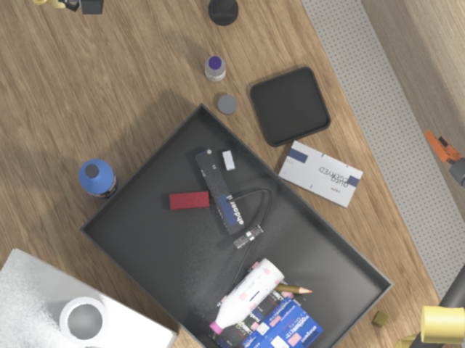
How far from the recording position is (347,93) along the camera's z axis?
197.53 inches

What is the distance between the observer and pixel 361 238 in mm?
4129

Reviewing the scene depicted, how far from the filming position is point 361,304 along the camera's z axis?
4111 mm

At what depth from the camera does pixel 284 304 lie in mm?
4050

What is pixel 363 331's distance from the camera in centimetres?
410.8

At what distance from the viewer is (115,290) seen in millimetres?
4117

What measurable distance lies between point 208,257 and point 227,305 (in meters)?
0.193

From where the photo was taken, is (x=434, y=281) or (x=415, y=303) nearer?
(x=415, y=303)

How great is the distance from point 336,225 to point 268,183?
18.4 cm

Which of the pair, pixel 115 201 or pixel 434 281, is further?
pixel 434 281

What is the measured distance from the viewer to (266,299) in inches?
161.55

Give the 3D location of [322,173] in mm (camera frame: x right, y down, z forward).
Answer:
(209, -1, 4108)

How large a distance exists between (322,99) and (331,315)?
1.645 feet

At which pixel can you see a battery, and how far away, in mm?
[248, 236], 4047 mm

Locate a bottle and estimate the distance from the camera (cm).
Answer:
[98, 179], 390.4 cm

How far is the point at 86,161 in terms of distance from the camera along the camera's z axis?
13.602 ft

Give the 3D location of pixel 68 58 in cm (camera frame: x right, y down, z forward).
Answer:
(-38.4, -27.2, 416.9)

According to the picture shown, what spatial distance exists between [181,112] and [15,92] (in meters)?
0.391
